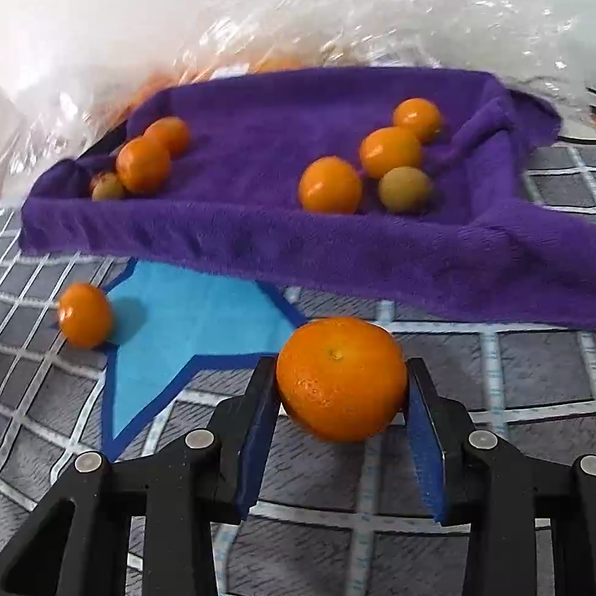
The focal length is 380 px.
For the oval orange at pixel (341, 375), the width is 3.6 centimeters.
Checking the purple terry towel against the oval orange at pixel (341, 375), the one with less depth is the oval orange.
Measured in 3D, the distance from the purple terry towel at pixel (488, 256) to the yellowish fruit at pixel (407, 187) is 6.6 centimeters.
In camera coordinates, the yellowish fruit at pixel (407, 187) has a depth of 18.2 centimeters.
